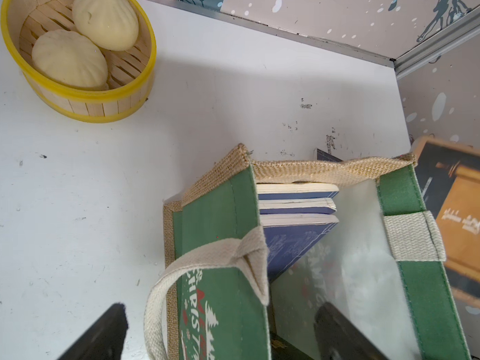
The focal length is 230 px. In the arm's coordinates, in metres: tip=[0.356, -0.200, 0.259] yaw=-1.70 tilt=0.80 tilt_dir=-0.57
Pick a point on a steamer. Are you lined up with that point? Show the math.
Steamer: pixel (91, 107)
Where the gripper would land if lowered vertically: (171, 281)
Offset right in the image ≈ -0.084 m
Offset up in the image ≈ 0.180 m
Image right, in the arm's axes = (cos(yaw), sin(yaw)) = (cos(-1.70), sin(-1.70)) = (-0.129, -0.992)
Image up, in the arm's axes = (-sin(yaw), cos(yaw)) = (0.992, -0.129)
Move = offset right * image right + offset up * image up = -0.084 * (-0.129, -0.992) + 0.180 * (0.992, -0.129) = (0.189, 0.060) m
Target = tip + move = (0.356, -0.200) + (0.189, 0.060) = (0.545, -0.140) m
Distance to move = sqrt(0.189^2 + 0.060^2) = 0.198 m
Lined up (within 0.02 m)? 0.198 >= 0.02, so no
